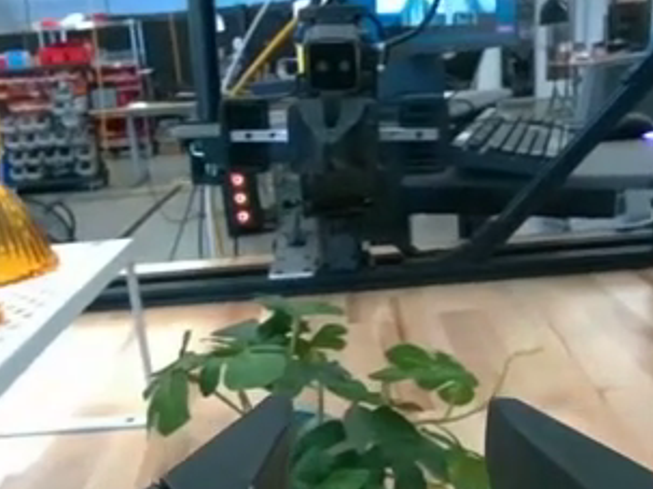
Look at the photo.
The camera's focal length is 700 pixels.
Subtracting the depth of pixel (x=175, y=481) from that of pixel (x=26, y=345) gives 0.245 m.
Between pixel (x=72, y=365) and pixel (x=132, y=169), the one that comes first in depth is pixel (x=72, y=365).
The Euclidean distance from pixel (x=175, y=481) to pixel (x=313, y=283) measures 0.704 m.
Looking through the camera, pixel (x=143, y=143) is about 4.209 m away.
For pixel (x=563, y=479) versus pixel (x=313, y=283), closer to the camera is pixel (x=563, y=479).
